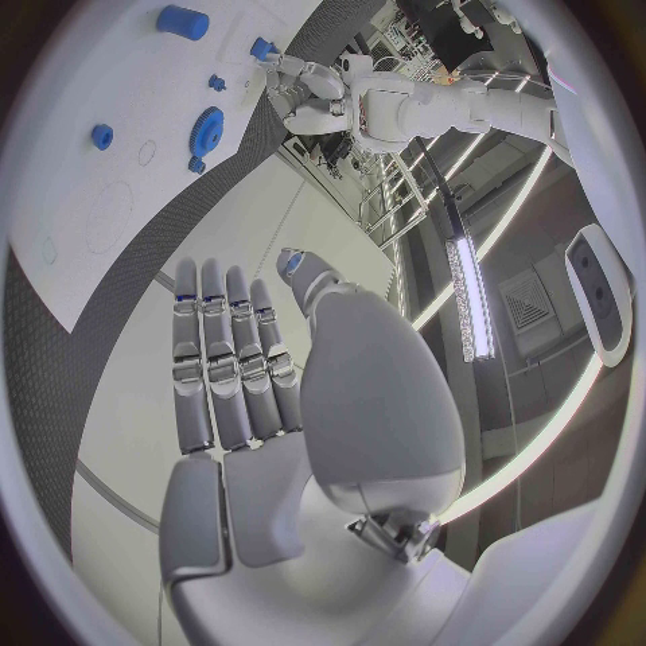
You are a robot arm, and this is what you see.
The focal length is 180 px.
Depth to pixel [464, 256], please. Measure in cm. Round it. 53 cm.
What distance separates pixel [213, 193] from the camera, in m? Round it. 0.33 m.
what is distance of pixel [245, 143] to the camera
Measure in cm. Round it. 31 cm.
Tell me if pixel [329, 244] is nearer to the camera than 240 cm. Yes.
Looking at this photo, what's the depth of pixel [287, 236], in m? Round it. 1.07 m.
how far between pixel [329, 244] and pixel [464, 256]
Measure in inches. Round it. 33 in.
